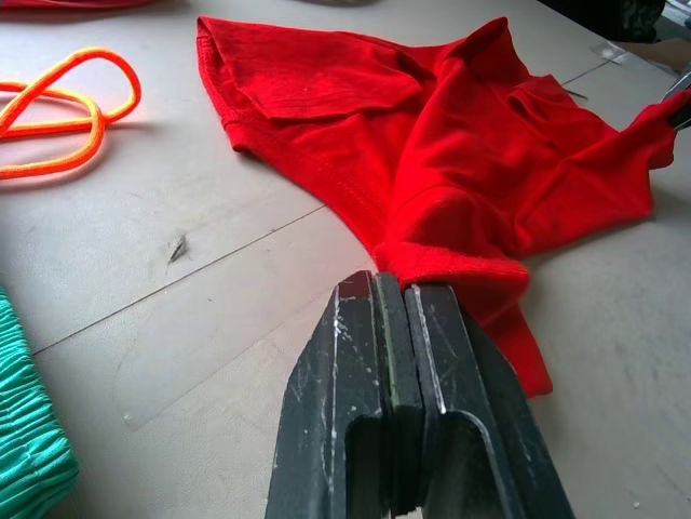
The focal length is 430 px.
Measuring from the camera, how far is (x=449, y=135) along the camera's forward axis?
251 millimetres

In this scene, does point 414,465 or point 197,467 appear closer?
point 414,465

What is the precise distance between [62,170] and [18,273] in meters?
0.05

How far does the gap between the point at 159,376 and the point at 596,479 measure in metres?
0.16

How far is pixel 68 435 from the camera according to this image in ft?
0.39

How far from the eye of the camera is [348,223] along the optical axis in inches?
7.83

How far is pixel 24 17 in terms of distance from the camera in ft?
0.79

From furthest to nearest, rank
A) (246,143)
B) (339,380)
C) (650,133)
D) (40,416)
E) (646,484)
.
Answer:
1. (650,133)
2. (246,143)
3. (646,484)
4. (40,416)
5. (339,380)

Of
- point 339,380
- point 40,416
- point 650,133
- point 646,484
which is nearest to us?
point 339,380

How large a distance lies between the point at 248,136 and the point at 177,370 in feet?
0.42

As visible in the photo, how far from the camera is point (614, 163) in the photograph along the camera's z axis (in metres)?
0.28

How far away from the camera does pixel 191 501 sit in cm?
11.6

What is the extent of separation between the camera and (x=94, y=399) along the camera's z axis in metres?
0.13

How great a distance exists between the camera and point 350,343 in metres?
0.07

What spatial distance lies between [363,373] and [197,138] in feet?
0.63

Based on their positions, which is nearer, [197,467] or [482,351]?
[482,351]

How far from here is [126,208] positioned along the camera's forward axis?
17.8 cm

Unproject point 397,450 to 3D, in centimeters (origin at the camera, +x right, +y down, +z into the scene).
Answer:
(0.7, 2.7, 6.0)

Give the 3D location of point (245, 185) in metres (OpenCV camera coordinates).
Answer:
(-0.049, -0.035, 0.206)

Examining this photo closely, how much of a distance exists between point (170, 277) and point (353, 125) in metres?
0.14

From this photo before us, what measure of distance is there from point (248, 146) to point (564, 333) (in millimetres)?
179

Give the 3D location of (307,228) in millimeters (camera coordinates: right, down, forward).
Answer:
(-18, -14, 198)

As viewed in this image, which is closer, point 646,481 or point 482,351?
point 482,351
